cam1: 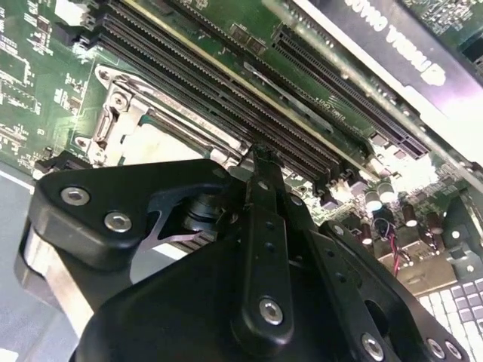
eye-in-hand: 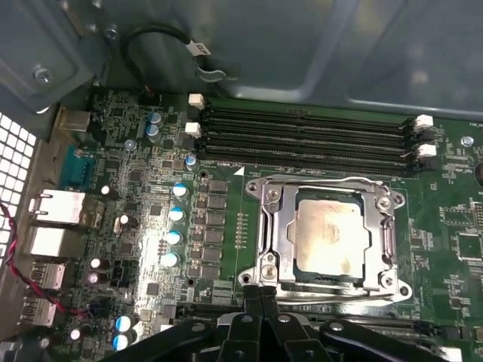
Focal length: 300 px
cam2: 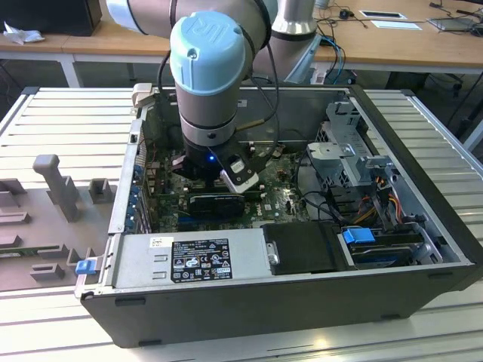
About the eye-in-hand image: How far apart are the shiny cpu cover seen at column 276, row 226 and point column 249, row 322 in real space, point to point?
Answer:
3.0 inches.
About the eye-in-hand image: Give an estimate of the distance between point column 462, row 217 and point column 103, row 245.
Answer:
8.9 inches.
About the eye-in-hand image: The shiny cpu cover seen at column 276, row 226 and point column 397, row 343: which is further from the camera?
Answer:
The shiny cpu cover seen at column 276, row 226.
